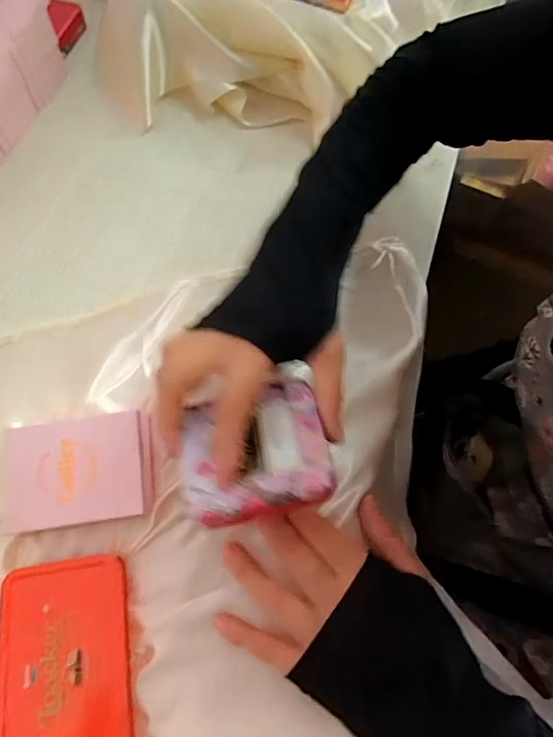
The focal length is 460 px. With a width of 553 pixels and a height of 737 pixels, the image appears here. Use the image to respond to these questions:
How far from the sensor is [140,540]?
0.969ft

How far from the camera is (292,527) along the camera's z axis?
286 millimetres

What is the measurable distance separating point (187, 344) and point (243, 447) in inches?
2.78

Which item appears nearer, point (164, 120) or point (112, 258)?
point (112, 258)

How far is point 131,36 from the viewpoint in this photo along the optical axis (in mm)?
433

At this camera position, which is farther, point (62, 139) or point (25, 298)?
point (62, 139)

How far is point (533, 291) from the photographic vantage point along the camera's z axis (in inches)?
31.38

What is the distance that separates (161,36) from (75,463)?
1.333ft

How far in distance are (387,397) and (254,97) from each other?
336 mm

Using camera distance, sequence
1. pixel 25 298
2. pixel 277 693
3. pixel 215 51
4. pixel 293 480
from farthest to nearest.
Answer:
pixel 215 51
pixel 25 298
pixel 277 693
pixel 293 480

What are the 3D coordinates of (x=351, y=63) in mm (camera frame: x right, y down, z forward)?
(67, -278, 410)

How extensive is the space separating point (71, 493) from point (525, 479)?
406mm

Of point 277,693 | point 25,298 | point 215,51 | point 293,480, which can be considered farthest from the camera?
point 215,51

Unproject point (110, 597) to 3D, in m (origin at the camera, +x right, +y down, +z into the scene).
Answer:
(-0.100, 0.136, 0.275)

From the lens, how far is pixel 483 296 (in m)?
0.870

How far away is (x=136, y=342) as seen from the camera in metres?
0.359

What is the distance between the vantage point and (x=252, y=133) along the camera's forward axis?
46.9 centimetres

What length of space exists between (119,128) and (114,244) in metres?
0.145

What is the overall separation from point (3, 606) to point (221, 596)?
0.419ft

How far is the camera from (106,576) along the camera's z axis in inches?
10.91

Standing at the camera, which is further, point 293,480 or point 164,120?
point 164,120

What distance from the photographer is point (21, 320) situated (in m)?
0.380

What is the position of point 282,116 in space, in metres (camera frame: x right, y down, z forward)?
(0.005, -0.266, 0.472)
